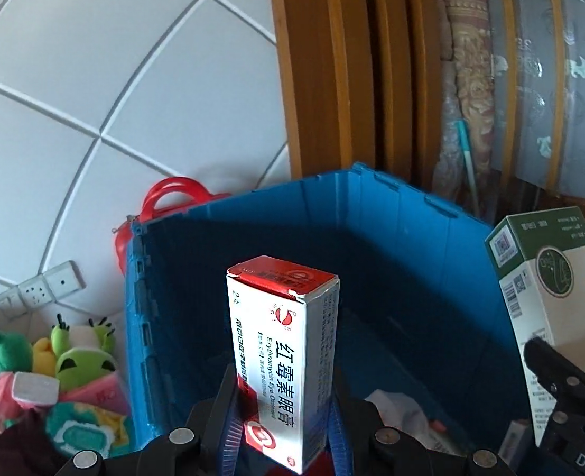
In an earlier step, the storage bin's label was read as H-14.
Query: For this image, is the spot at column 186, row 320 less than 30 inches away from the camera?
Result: yes
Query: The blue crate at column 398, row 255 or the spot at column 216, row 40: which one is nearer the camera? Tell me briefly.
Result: Closer: the blue crate at column 398, row 255
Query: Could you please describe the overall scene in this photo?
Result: A small box with a red top and Chinese writing is held in front of a large, open blue container. Colourful toy-like items sit to the left by a pale wall with diagonal lines, and another box with a green top is partly visible at the right edge. Brown wooden panels stand in the background.
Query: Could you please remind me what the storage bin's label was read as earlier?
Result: The storage bin's label was read as H-14.
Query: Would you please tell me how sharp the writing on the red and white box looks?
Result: Mostly sharp and readable.
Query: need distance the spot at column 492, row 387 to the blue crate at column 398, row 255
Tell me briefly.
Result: Roughly 9.9 inches in a straight line.
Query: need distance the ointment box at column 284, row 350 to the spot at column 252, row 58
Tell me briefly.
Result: Approximately 31.3 inches.
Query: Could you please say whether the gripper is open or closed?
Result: Closed around a box.
